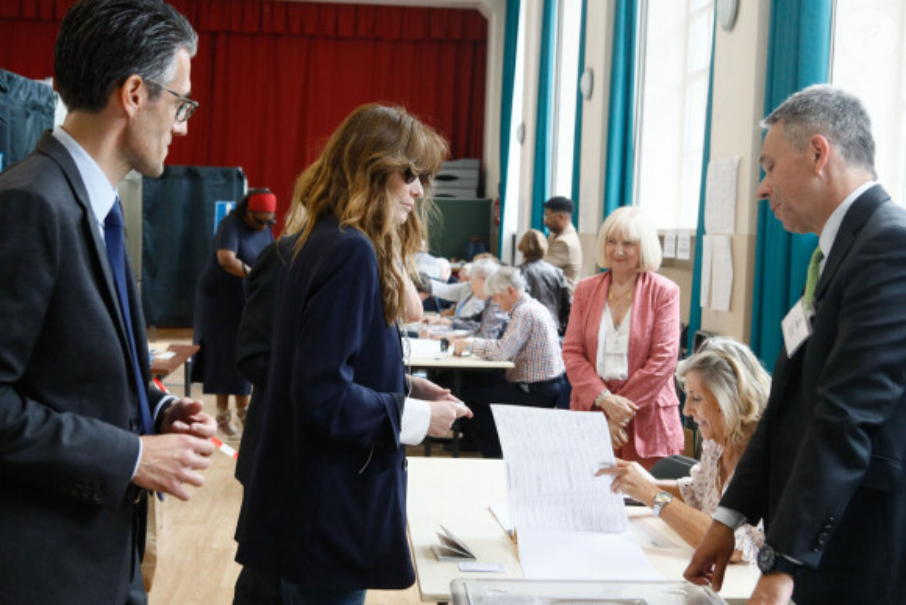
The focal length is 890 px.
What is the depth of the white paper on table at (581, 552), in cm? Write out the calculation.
Opposite edges: (518, 556), (649, 559)
True span ~ 27.0 cm
Span in the image = sqrt((649 - 518)**2 + (559 - 556)**2) = 131 px
Depth = focal length * true span / span in the image = 890 * 27.0 / 131 = 183.4 cm
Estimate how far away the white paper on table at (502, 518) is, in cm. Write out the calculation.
Opposite edges: (490, 504), (512, 535)
True span ~ 9.4 cm
Span in the image = sqrt((512 - 490)**2 + (535 - 504)**2) = 38 px
Depth = focal length * true span / span in the image = 890 * 9.4 / 38 = 220.2 cm
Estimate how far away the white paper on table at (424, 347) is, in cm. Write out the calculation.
Opposite edges: (408, 347), (441, 347)
True span ~ 20.7 cm
Span in the image = 441 - 408 = 33 px
Depth = focal length * true span / span in the image = 890 * 20.7 / 33 = 558.3 cm
